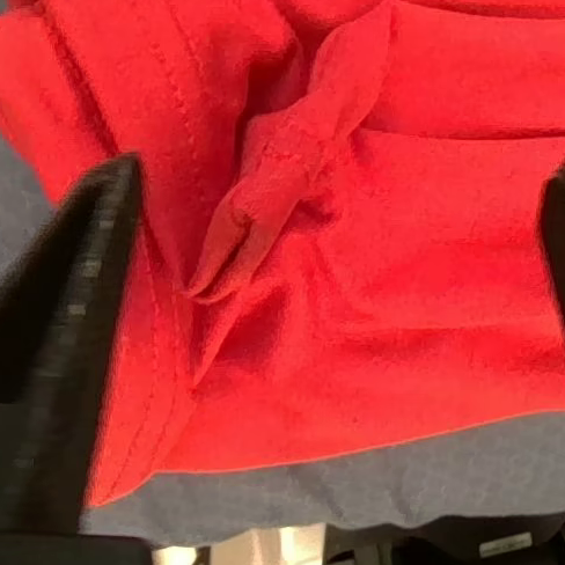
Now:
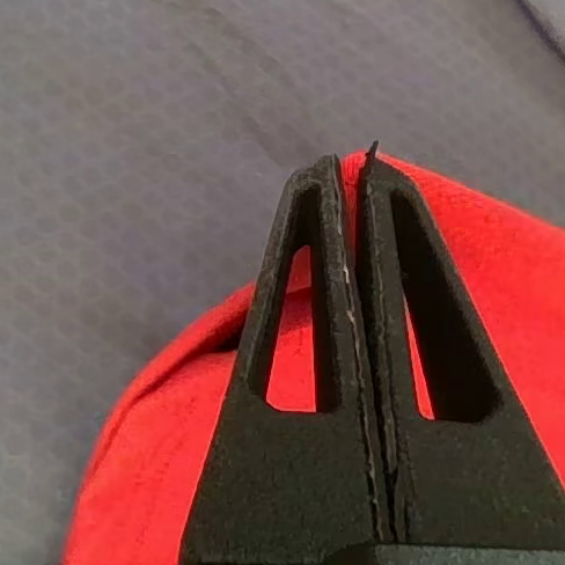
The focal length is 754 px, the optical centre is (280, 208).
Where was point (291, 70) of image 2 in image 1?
out of view
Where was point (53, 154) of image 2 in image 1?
out of view
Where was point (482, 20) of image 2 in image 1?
out of view
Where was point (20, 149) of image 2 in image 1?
out of view
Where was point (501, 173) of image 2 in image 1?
out of view
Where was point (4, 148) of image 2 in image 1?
out of view
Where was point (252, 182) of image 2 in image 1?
out of view
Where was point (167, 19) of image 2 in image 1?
out of view
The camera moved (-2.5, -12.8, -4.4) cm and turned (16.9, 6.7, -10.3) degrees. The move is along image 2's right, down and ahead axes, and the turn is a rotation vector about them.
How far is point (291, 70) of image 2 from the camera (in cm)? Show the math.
Same point in image 1: out of view, so can't triangulate
Depth by eye ≈ 27.4 cm
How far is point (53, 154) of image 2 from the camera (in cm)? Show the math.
Same point in image 1: out of view, so can't triangulate
Depth by eye ≈ 24.7 cm
